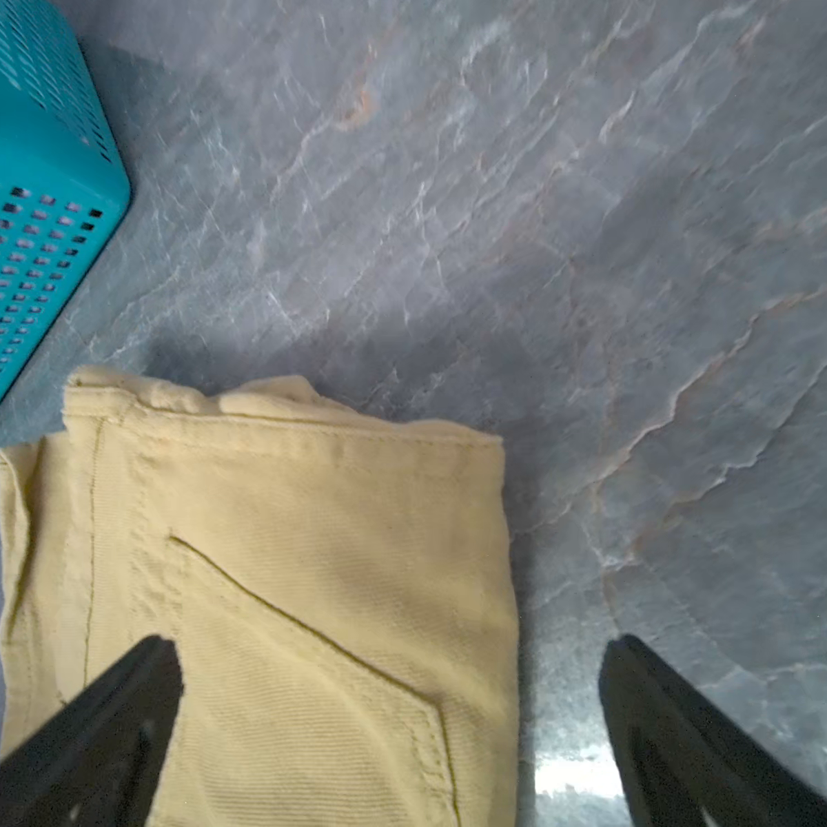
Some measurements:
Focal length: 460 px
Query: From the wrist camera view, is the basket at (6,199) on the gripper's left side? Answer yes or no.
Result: yes
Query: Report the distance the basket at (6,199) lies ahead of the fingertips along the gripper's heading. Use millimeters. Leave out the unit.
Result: 193
